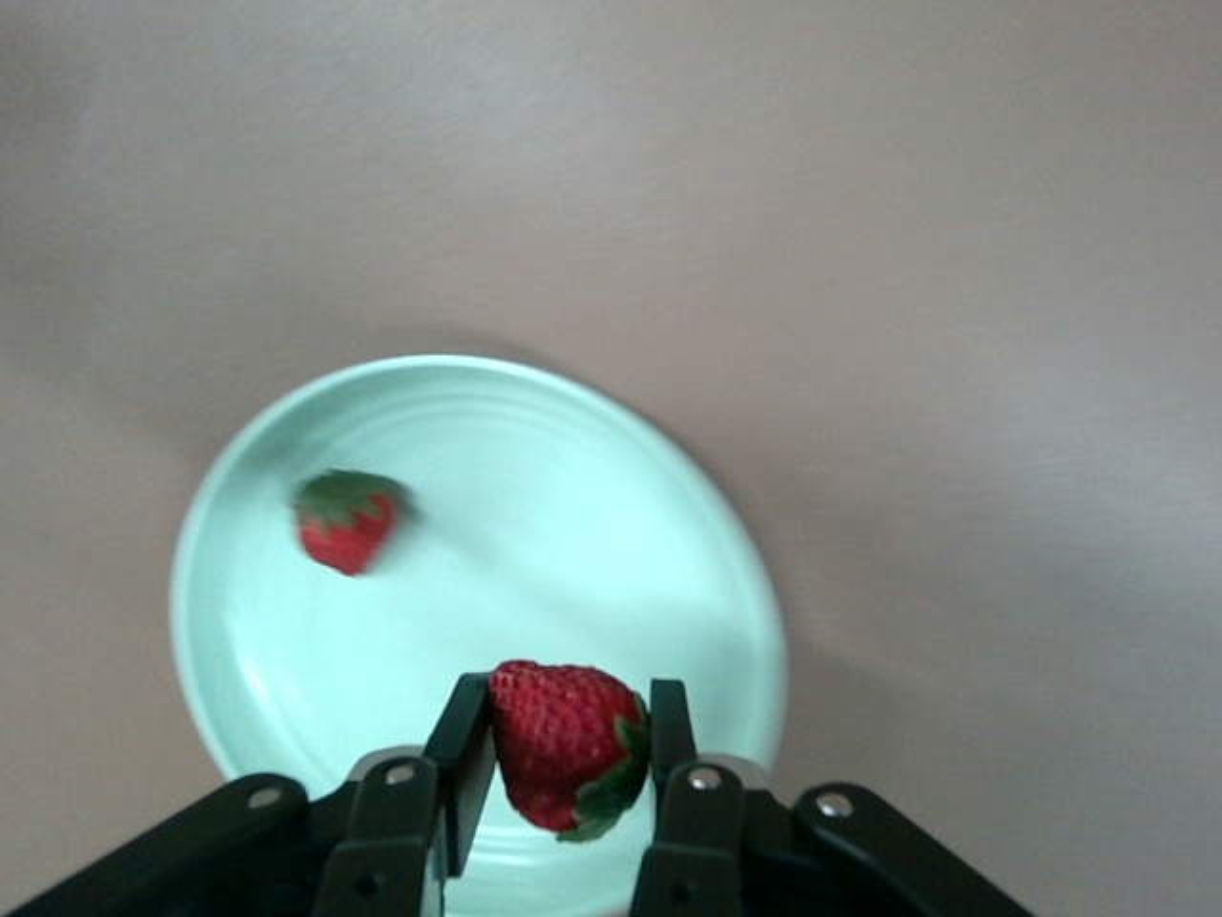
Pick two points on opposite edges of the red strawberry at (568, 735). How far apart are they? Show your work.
Physical size ≈ 3.4 cm
Opposite edges: (568, 665), (568, 841)
Size in pixels = 841 − 665 = 176 px
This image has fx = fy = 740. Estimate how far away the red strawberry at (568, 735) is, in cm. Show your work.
Distance from the camera = focal length × physical size ÷ size in pixels = 740 × 3.4 ÷ 176 = 14.3 cm
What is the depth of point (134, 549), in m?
0.270
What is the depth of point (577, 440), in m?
0.234
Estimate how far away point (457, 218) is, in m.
0.229
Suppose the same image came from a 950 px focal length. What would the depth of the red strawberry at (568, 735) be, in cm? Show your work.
Distance from the camera = focal length × physical size ÷ size in pixels = 950 × 3.4 ÷ 176 = 18.4 cm
